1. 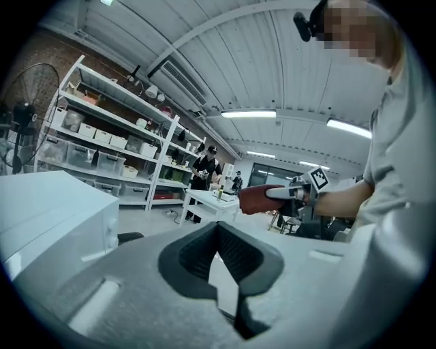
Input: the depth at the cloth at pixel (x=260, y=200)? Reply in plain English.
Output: Around 0.8 ft.
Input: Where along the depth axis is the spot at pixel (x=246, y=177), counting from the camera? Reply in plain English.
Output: 17.8 ft, roughly.
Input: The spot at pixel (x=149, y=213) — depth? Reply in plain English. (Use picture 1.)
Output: 5.5 ft.
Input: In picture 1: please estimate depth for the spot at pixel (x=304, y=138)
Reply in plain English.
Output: 7.8 ft, roughly.
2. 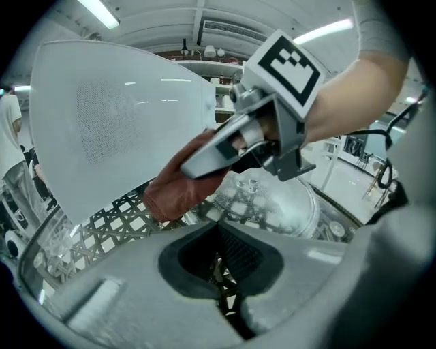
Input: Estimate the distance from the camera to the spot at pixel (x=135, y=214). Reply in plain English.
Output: Its depth is about 0.5 ft.
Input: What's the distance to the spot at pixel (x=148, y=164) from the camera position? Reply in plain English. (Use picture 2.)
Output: I'd say 0.6 ft.
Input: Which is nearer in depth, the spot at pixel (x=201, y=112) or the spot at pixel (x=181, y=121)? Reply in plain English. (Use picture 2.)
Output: The spot at pixel (x=181, y=121) is closer.
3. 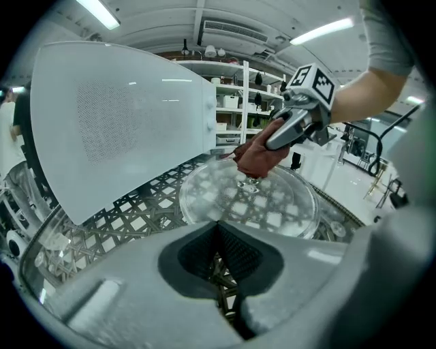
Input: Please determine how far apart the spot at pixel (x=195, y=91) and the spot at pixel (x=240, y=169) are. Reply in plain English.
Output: ~0.8 ft
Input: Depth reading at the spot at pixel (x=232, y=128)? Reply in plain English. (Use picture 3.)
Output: That's 7.0 ft.
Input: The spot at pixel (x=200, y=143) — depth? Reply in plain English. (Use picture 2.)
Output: Approximately 0.4 ft.
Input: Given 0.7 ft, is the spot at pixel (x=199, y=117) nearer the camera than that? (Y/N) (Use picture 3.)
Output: N
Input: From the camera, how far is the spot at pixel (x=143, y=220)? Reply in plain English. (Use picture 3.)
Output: 0.4 ft or so.
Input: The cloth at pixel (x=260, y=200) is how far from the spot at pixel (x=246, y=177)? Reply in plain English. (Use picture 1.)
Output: Best guess: 17.6 ft.
